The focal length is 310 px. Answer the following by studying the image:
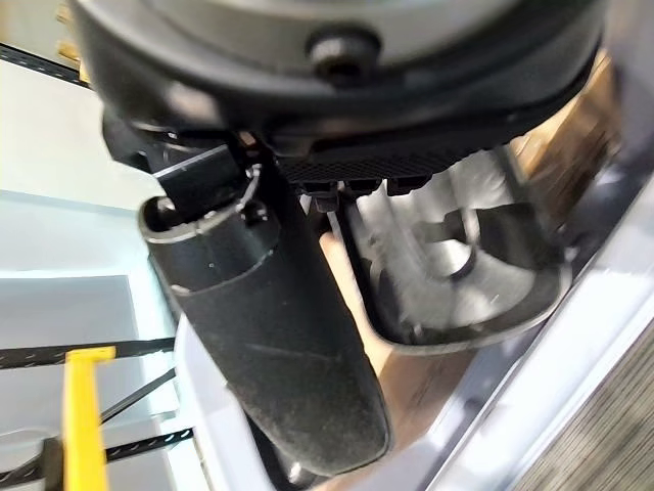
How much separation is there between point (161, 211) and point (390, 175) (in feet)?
0.158

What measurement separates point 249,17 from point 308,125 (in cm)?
1.6

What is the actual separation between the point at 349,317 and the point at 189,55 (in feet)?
0.200

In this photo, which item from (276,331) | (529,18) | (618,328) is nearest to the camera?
(529,18)

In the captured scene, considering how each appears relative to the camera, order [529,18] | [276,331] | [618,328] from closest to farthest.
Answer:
[529,18] → [276,331] → [618,328]

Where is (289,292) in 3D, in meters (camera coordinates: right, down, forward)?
(-0.007, 0.007, 0.064)

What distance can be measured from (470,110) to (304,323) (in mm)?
50

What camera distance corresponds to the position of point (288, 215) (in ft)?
0.211

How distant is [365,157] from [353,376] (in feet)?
0.164

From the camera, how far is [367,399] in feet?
0.254

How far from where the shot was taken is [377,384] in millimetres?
84

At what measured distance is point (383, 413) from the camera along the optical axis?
0.085 metres

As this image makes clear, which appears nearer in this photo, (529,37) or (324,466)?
(529,37)

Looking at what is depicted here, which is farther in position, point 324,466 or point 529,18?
point 324,466

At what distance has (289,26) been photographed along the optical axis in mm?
41

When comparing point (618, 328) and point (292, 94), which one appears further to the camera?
point (618, 328)

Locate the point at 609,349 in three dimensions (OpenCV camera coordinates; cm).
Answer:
(12.7, 4.1, 13.7)

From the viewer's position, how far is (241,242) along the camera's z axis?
5.9 cm

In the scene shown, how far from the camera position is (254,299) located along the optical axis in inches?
2.46

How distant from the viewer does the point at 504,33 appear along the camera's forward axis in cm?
4.2

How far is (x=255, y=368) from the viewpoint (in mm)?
68

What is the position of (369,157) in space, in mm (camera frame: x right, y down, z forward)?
(9, -20, 61)
